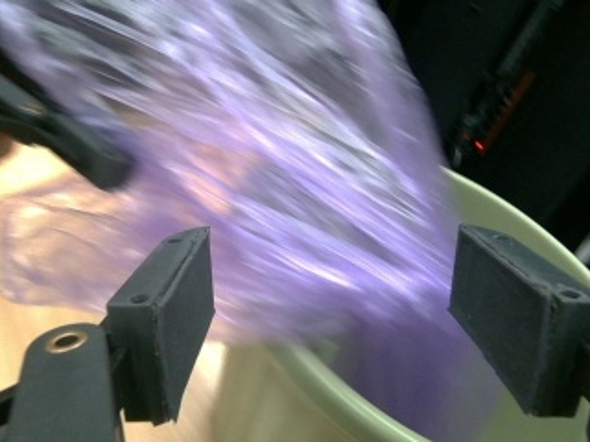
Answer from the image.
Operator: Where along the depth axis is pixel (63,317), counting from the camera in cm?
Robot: 32.7 centimetres
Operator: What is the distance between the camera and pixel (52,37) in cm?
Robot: 18.4 centimetres
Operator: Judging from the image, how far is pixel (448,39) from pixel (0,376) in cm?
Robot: 155.8 centimetres
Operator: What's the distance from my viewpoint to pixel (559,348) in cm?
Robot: 6.6 centimetres
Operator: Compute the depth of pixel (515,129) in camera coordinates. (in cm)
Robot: 182.5 centimetres
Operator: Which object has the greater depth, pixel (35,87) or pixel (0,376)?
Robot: pixel (0,376)
